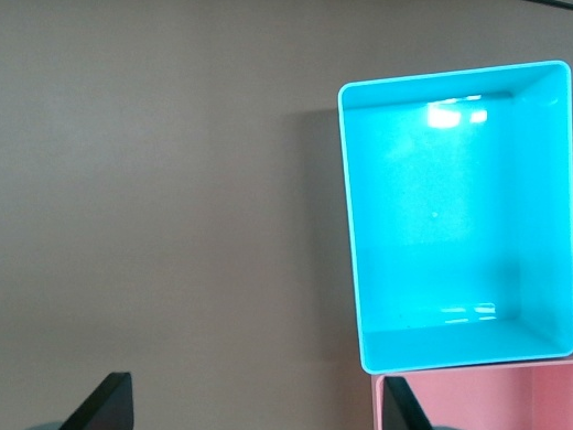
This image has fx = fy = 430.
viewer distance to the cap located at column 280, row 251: not found
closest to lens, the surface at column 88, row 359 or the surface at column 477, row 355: the surface at column 477, row 355
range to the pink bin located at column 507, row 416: 22 inches
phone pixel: no phone in this image
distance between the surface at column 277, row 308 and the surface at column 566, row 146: 15 inches
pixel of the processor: not in the image
